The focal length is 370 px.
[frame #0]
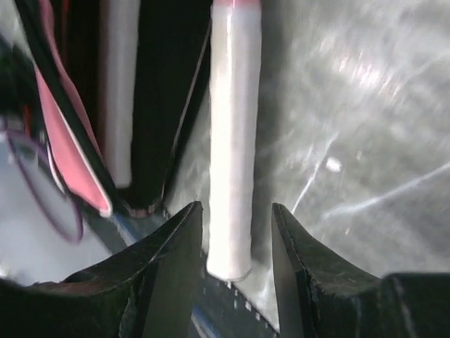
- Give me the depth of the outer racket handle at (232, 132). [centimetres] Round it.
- 19 centimetres
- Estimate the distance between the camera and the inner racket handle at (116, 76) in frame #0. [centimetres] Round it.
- 24 centimetres
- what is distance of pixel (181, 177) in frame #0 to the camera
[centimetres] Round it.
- 28 centimetres
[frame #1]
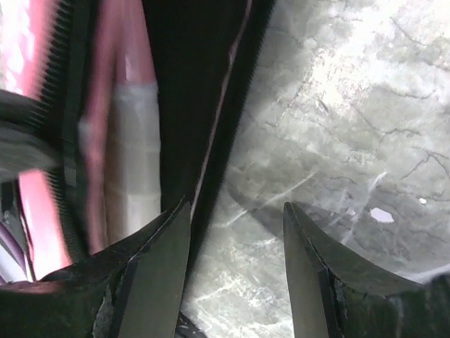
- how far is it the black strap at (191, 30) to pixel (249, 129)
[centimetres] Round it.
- 4 centimetres
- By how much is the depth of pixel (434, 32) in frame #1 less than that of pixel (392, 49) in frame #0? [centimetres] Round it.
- 5 centimetres
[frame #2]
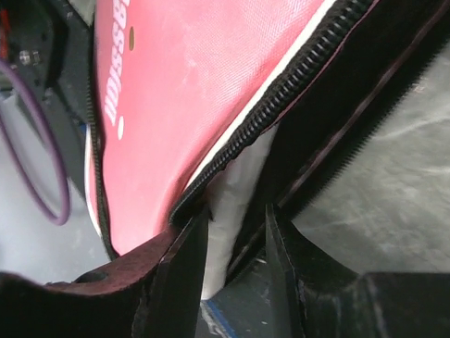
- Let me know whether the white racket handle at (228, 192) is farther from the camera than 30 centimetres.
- no
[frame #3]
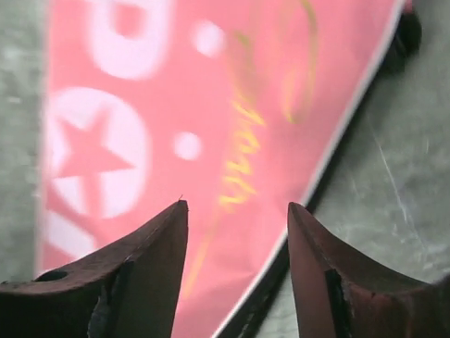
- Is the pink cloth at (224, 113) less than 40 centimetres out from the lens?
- yes
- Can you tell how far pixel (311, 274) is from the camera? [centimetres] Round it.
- 9 centimetres
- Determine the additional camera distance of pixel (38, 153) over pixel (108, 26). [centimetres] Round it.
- 8 centimetres
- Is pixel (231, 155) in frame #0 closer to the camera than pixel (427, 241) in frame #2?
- no
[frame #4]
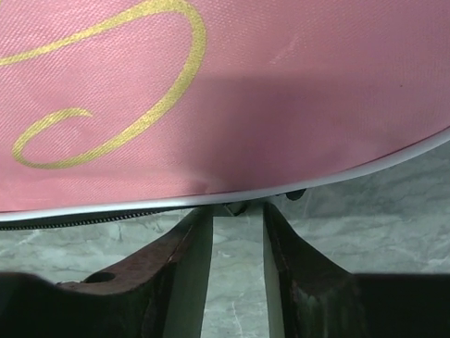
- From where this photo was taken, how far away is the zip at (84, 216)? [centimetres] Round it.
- 13 centimetres
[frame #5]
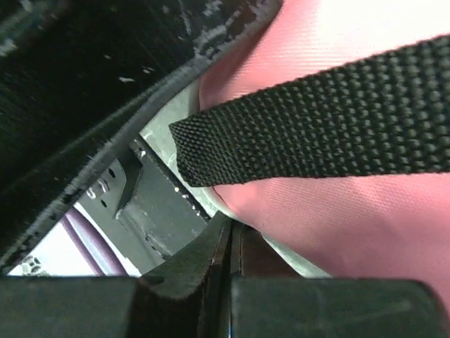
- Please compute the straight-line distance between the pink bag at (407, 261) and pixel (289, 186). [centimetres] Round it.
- 4 centimetres
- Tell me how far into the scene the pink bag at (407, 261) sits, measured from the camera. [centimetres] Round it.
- 9 centimetres
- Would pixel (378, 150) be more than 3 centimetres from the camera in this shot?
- yes
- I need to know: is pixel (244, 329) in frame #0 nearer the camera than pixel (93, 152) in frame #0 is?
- no
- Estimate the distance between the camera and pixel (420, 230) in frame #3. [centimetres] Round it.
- 22 centimetres
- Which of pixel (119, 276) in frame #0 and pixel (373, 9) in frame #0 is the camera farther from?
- pixel (373, 9) in frame #0
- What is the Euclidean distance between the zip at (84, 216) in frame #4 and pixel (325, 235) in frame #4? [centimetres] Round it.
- 10 centimetres
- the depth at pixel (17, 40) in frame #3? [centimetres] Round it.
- 32 centimetres
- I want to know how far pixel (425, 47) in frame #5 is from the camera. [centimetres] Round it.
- 7 centimetres
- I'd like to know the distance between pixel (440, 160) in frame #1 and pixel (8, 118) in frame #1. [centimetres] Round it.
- 12 centimetres
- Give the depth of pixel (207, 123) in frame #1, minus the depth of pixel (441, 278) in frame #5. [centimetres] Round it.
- 7 centimetres
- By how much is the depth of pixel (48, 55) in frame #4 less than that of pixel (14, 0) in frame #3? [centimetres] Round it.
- 23 centimetres
